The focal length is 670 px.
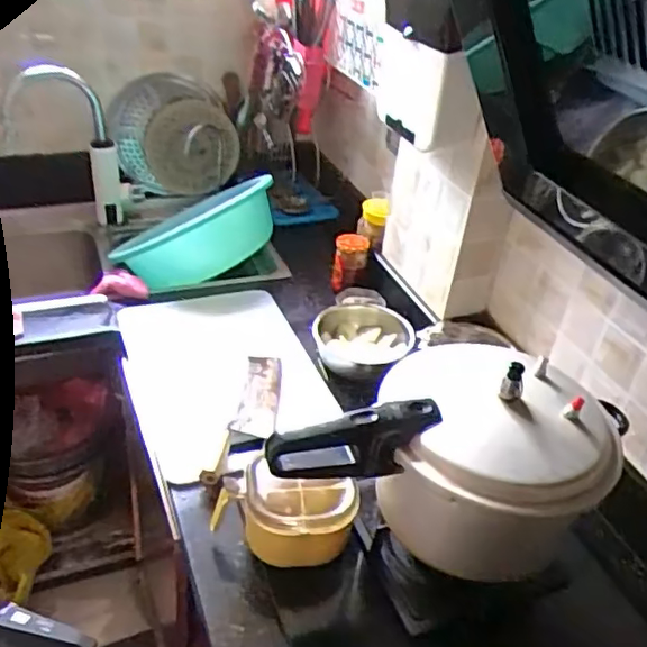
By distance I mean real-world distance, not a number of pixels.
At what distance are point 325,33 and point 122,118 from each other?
1.755 ft

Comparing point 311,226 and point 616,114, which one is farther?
point 311,226

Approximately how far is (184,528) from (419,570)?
0.311 meters

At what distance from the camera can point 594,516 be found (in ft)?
3.098

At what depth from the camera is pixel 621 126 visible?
1263 mm

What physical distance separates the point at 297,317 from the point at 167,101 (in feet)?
2.030

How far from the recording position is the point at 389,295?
50.93 inches

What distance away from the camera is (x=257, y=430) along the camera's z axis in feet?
3.362

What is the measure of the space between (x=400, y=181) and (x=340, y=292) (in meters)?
0.261

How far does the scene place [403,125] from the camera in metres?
1.058

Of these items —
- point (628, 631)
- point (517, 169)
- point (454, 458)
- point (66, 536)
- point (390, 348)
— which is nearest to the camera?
point (454, 458)

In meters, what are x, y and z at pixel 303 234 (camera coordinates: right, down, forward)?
(-0.044, -0.199, 1.498)

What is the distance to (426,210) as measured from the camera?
1160mm

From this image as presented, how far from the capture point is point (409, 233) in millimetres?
1231

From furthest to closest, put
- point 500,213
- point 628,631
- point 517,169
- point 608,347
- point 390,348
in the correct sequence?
1. point 517,169
2. point 390,348
3. point 500,213
4. point 608,347
5. point 628,631

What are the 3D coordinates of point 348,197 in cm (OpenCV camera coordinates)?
(6.0, -30.2, 160.3)

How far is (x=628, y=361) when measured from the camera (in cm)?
91.4

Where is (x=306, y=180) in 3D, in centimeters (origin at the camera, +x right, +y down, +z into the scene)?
(-4.3, -35.1, 164.7)

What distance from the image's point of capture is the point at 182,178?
1591 mm

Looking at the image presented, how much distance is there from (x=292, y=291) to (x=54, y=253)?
60.4cm

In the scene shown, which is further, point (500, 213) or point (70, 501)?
point (70, 501)

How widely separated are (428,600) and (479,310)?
0.528m

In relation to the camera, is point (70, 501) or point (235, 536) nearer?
point (235, 536)
